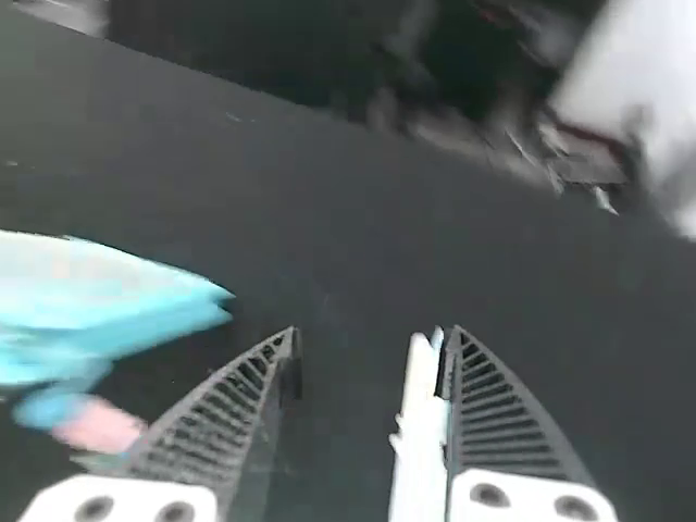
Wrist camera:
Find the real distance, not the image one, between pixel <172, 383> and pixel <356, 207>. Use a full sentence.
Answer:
The distance of pixel <172, 383> from pixel <356, 207> is about 7.9 in.
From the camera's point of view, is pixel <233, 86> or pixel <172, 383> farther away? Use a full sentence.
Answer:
Between pixel <172, 383> and pixel <233, 86>, the object deeper in the scene is pixel <233, 86>.
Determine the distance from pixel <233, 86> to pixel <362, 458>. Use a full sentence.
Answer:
Between pixel <233, 86> and pixel <362, 458>, the distance is 14.9 in.
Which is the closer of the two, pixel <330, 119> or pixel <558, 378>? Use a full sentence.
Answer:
Of pixel <558, 378> and pixel <330, 119>, the one nearer the lens is pixel <558, 378>.
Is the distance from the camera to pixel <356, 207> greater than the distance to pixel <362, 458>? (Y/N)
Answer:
Y
